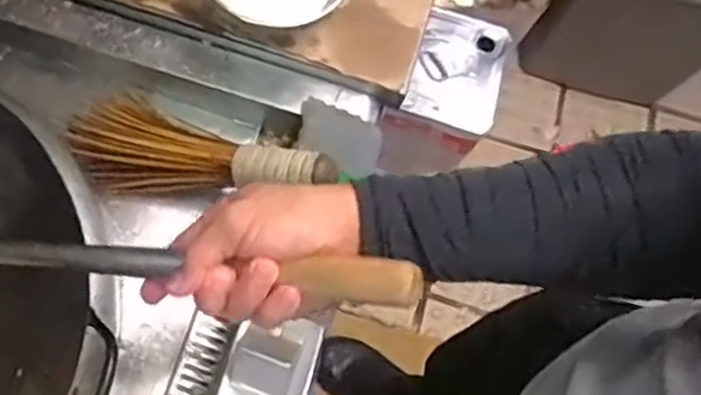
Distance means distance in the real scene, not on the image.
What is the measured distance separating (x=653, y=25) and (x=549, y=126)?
28.4cm

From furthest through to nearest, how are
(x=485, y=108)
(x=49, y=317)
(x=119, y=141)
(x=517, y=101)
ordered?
(x=517, y=101), (x=485, y=108), (x=119, y=141), (x=49, y=317)

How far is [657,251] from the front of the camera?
1.516ft

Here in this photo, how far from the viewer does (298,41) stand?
782mm

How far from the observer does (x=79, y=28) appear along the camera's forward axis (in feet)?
2.544

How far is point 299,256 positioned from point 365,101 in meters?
0.403

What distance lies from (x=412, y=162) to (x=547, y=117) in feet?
1.340

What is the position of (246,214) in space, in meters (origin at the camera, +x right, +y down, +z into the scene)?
(-0.064, 0.010, 0.435)

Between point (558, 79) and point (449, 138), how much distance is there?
49.9 centimetres

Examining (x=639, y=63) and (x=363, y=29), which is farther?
(x=639, y=63)

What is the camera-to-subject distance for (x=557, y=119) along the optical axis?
65.99 inches

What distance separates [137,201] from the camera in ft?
2.516

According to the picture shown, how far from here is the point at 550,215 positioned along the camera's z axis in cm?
46.7

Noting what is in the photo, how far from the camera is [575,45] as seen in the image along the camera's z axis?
1.669 meters

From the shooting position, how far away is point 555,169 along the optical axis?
469mm

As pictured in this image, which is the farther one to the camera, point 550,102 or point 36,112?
point 550,102

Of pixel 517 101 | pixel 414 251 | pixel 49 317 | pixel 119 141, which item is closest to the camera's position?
pixel 414 251

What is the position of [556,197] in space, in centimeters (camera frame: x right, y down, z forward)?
(11.9, -0.1, 46.5)

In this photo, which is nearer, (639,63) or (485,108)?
(485,108)

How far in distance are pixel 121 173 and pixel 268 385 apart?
0.271 metres

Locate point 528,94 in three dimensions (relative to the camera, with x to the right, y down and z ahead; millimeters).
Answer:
(380, -233, 1692)

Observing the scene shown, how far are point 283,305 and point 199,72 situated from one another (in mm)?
412

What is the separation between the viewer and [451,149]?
138.5cm
